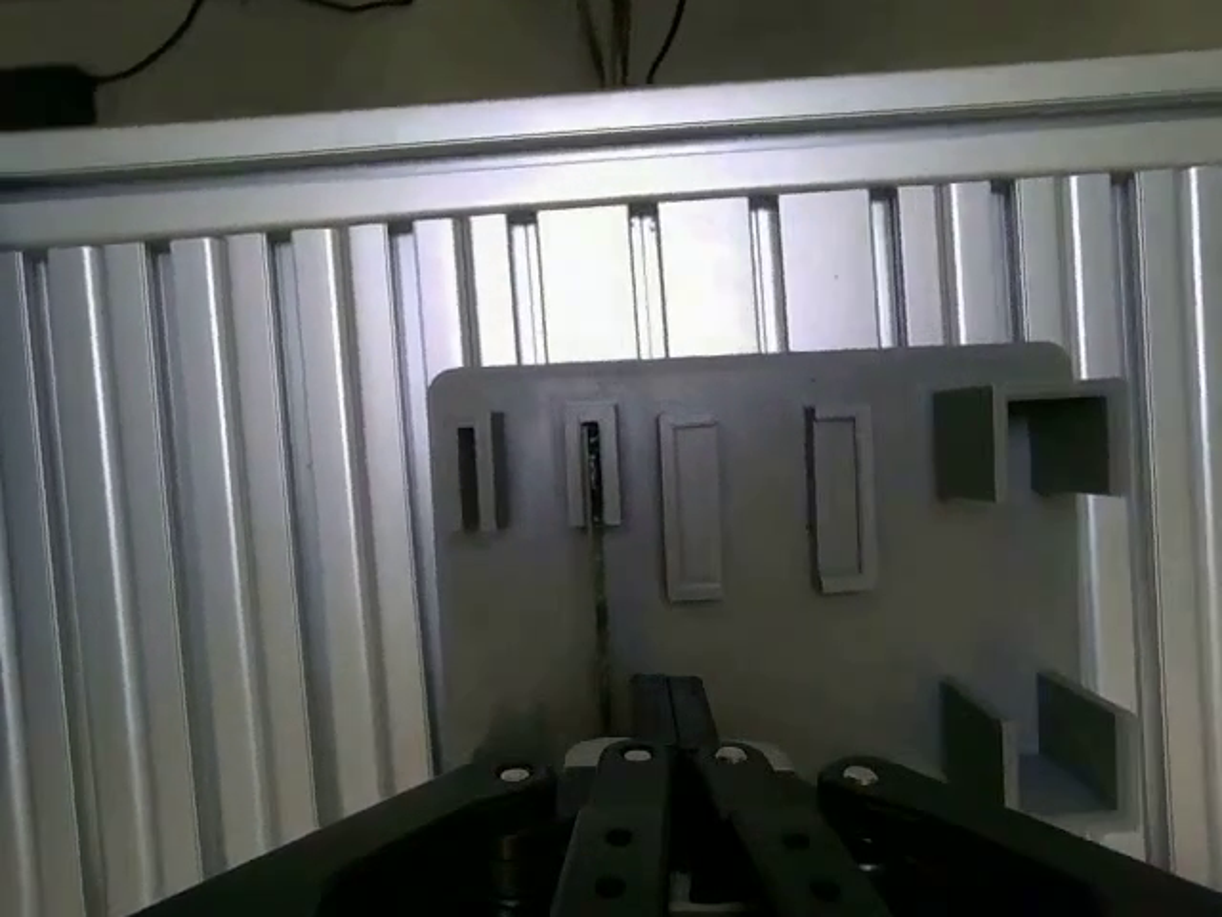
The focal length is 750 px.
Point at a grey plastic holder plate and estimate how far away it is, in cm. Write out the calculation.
Pixel: (791, 562)
Edge pixels: (437, 562), (1075, 557)
Span in pixels = √((1075 − 437)² + (562 − 557)²) = 638 px
Real span ≈ 20.6 cm
Depth = focal length × real span / span in pixels = 750 × 20.6 / 638 = 24.2 cm
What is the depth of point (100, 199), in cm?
24.4
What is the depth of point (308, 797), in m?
0.249
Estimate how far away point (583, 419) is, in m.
0.216
